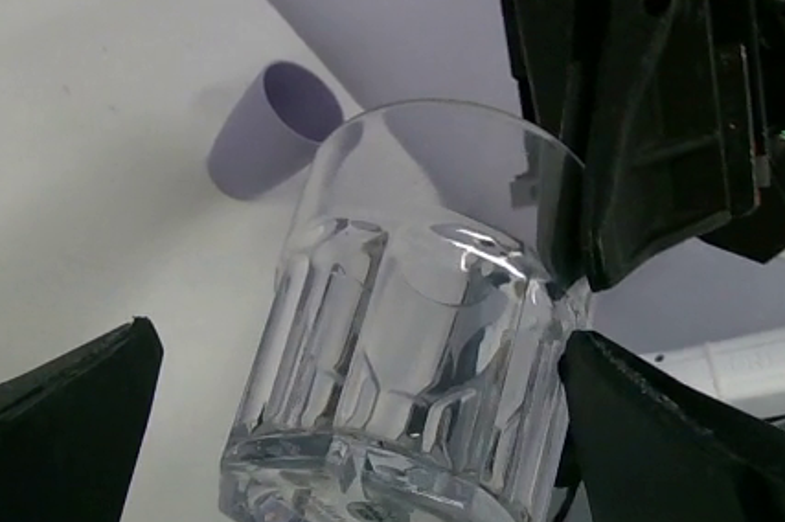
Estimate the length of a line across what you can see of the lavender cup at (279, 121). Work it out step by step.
Actual span ≈ 12.2 cm
Edges: (221, 190), (319, 75)
Span in the image = √((319 - 221)² + (190 - 75)²) = 151 px
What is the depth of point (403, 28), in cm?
76.9
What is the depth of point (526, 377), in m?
0.141
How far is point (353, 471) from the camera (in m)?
0.125
